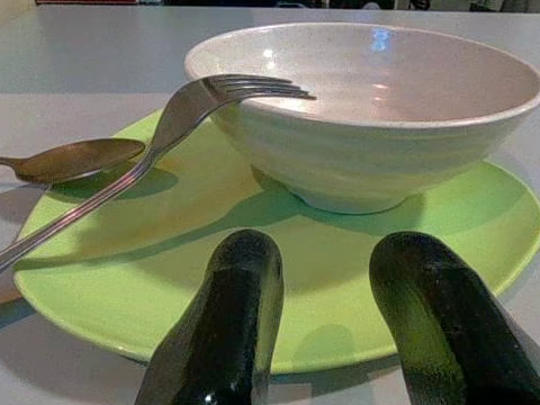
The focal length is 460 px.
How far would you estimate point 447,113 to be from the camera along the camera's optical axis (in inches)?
8.83

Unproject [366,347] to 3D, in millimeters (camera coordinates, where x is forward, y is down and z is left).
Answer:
(141, 46, -30)

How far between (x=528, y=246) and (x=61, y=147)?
22.7 cm

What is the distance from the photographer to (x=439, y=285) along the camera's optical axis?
75 mm

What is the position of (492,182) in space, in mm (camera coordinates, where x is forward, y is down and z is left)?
(222, -10, -110)

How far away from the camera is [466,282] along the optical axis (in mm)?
75

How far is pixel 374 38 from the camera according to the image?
263 mm

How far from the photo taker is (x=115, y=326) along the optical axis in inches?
5.77

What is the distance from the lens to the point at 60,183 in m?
0.222

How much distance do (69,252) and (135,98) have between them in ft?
0.644

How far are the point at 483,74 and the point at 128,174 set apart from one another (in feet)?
0.562

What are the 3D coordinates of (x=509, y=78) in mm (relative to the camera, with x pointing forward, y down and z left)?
(204, -57, -109)

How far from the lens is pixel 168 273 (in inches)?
7.06

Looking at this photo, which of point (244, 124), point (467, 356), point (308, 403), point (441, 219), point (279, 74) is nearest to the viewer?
point (467, 356)

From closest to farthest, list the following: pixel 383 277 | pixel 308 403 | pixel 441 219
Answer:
1. pixel 383 277
2. pixel 308 403
3. pixel 441 219

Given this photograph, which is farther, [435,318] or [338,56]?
[338,56]

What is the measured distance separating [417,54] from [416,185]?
0.355 feet

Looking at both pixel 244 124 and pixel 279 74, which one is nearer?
pixel 244 124

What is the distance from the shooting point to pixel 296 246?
19.7 centimetres

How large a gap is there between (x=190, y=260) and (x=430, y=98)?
14.8 centimetres

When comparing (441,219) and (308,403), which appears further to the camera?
(441,219)

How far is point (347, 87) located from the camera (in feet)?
0.861

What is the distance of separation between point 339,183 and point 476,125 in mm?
52
